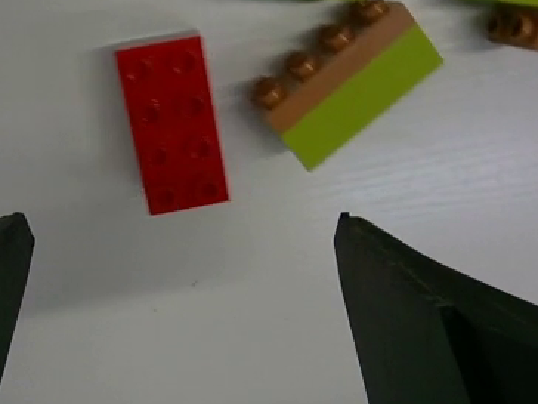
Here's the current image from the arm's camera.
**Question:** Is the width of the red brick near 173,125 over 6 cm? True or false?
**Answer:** False.

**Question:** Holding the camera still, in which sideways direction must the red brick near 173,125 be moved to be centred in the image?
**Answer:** Right.

